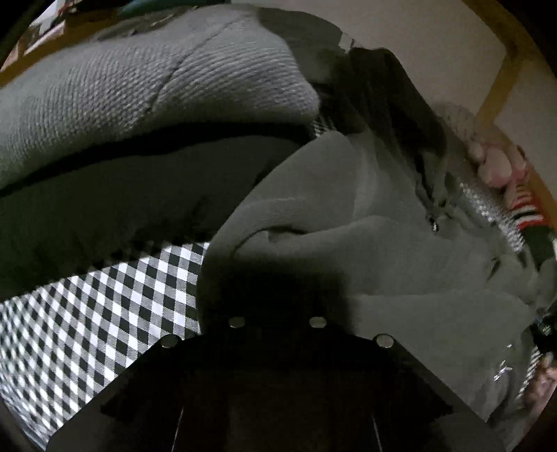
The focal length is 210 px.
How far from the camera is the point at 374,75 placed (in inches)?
9.78

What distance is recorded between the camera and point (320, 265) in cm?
11.5

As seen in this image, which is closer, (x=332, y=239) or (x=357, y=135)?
(x=332, y=239)

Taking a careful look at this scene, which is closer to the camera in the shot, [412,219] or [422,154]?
[412,219]

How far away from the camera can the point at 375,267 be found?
0.134 metres

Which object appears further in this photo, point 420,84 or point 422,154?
point 420,84

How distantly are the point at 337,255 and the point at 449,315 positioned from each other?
0.139 m

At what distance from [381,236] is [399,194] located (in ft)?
0.236

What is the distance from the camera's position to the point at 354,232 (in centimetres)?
13.0

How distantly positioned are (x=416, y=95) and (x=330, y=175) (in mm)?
319

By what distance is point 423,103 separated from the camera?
0.872 feet

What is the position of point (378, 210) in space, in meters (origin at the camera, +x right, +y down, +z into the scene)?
(0.081, -0.019, 0.158)

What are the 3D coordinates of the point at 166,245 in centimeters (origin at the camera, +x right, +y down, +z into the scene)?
(-8.0, 0.9, 14.1)

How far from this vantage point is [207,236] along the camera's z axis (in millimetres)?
147

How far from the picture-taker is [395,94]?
258 mm

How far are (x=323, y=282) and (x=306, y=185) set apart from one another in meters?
0.055

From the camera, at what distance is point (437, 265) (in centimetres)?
16.3

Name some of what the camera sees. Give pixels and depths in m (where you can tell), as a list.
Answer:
- thick grey waffle-knit fabric [139, 87]
- large grey sweatshirt [383, 243]: 0.142 m
- black-and-white checked cloth [104, 313]
